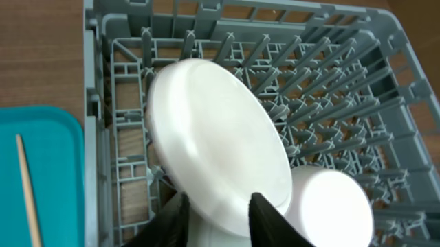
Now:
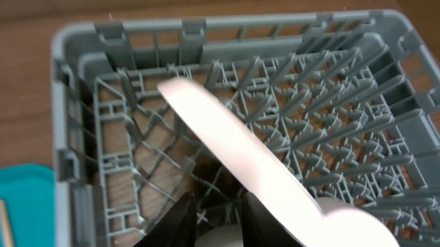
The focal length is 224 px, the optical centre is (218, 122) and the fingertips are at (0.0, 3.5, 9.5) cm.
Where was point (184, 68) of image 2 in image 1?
[196, 41]
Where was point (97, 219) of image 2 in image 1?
[111, 162]
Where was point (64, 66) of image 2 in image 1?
[93, 19]
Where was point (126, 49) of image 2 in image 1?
[147, 12]
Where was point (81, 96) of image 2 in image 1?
[102, 51]
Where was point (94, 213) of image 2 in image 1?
[109, 154]
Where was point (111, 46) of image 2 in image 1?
[134, 6]
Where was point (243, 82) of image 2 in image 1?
[248, 60]
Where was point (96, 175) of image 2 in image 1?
[111, 125]
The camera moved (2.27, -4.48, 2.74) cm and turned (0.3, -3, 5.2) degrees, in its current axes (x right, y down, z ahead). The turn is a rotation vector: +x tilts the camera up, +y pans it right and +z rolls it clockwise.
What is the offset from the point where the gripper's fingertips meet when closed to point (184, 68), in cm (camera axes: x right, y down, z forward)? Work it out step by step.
Match in image 1: (196, 41)
Lens distortion: small
With the camera's turn undone = (196, 41) rotated by (-0.3, 3, -5.2) degrees = (201, 44)
Parallax in y = 44 - 68 = -24 px
Pixels from centre = 44 - 122 = -78 px
Depth = (focal length * move down - pixels from centre * move ahead) / parallax = (224 * (-4.48) - (-78) * 2.74) / (-24) = (-1003.52 - (-213.72)) / (-24) = -789.8 / (-24) = 32.9 cm
Right of the camera = (x - centre x) * depth / focal length = (184 - 218) * 32.9 / 224 = -5.0 cm
Down from the camera = (y - centre y) * depth / focal length = (68 - 122) * 32.9 / 224 = -7.9 cm
From the fingertips = (right, down, depth) - fingertips = (-5.0, -7.9, 32.9) - (0.0, 3.5, 9.5) = (-5.0, -11.4, 23.4) cm
If I closed now, would that point be between the fingertips? no
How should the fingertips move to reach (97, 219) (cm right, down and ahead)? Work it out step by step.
Match in image 1: (111, 162)
Lens distortion: small
With the camera's turn undone = (111, 162) rotated by (-0.3, 3, -5.2) degrees = (129, 171)
Parallax in y = 171 - 219 = -48 px
Pixels from centre = 171 - 122 = 49 px
Depth = (focal length * move down - pixels from centre * move ahead) / parallax = (224 * (-4.48) - 49 * 2.74) / (-48) = (-1003.52 - 134.26) / (-48) = -1137.78 / (-48) = 23.7 cm
Right of the camera ~ -12.9 cm
Down from the camera ~ 10.5 cm
From the fingertips = (right, down, depth) - fingertips = (-12.9, 10.5, 23.7) - (0.0, 3.5, 9.5) = (-12.9, 7.0, 14.2) cm
If I closed now, would that point be between the fingertips? no
